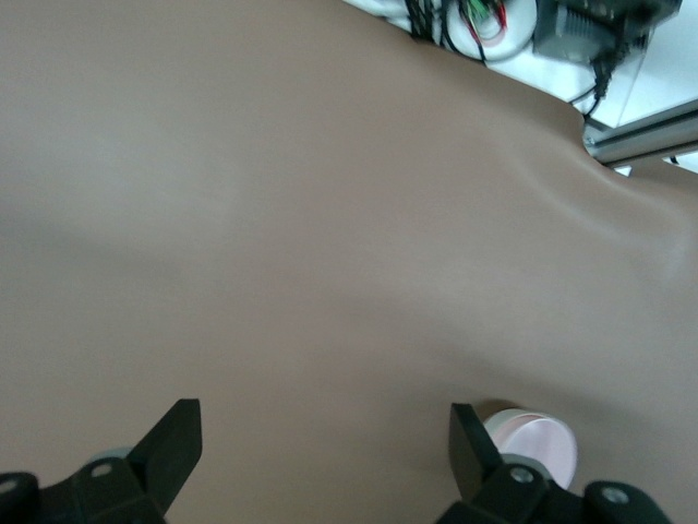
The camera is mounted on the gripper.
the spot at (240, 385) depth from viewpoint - 0.504 m
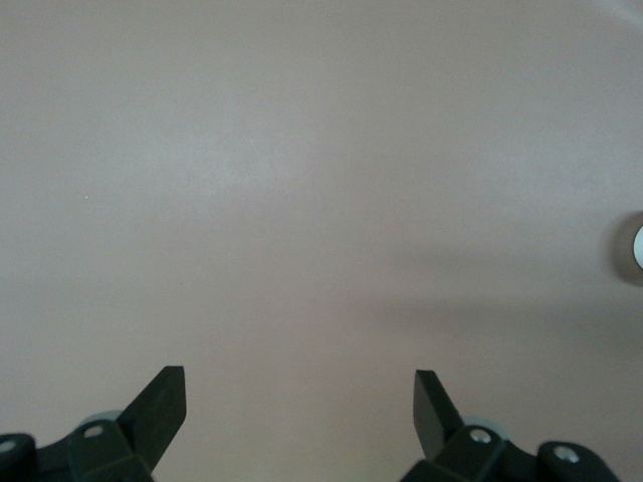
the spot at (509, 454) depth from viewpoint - 0.102 m
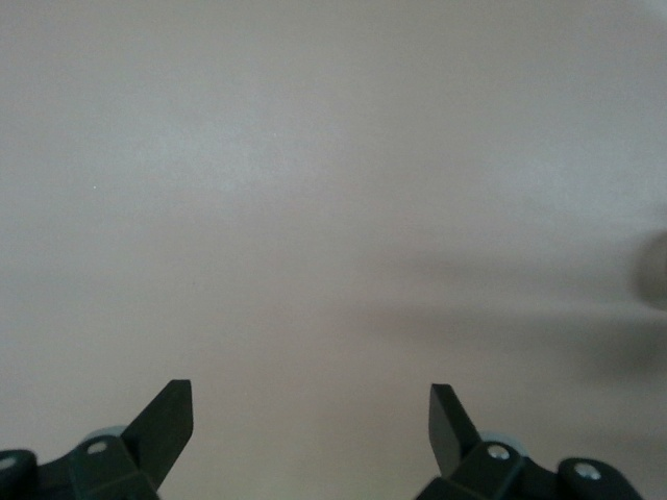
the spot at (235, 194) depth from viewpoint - 0.603 m
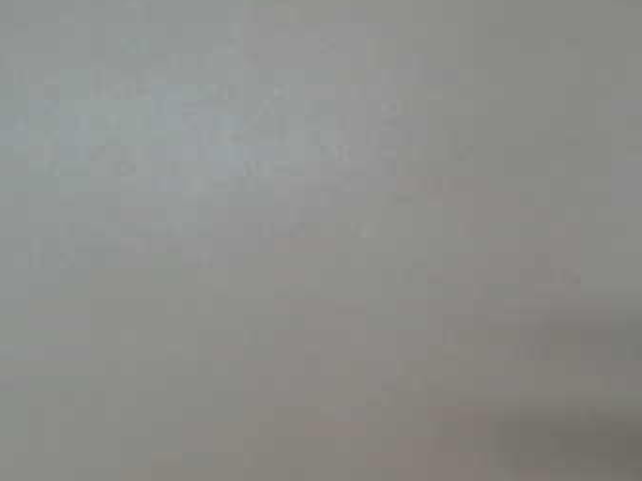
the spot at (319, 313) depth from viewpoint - 0.631 m
